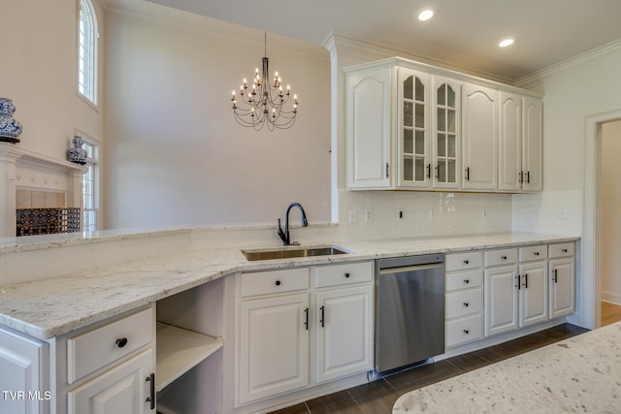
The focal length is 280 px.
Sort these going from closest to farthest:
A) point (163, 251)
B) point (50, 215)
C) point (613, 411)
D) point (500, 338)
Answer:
point (613, 411) < point (163, 251) < point (500, 338) < point (50, 215)

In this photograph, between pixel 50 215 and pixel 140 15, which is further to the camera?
pixel 140 15

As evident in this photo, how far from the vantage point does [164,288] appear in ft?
3.77

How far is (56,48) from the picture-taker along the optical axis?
3369 mm

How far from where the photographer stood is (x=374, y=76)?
2369 mm

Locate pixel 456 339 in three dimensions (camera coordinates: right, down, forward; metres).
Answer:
(1.15, 1.05, 2.22)

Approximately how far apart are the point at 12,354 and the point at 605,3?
148 inches

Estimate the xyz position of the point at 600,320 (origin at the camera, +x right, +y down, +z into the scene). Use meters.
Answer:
(2.88, 1.13, 2.81)

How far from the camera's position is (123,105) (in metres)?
4.27

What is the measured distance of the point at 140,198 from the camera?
429 centimetres

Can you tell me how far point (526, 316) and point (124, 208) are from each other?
511cm

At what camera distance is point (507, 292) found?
2.44 m

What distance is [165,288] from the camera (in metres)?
1.15

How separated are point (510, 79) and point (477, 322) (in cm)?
284

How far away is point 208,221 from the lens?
458cm

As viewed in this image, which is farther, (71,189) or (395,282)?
(71,189)

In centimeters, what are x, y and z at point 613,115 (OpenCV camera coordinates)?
(280, -84, 261)

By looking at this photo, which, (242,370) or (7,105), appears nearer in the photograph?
(242,370)

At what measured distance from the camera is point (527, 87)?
326 centimetres

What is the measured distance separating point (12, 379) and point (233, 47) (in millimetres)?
4986

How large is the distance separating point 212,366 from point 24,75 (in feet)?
11.6

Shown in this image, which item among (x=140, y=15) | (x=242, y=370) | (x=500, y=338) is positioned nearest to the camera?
(x=242, y=370)

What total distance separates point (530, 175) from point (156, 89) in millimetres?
5091
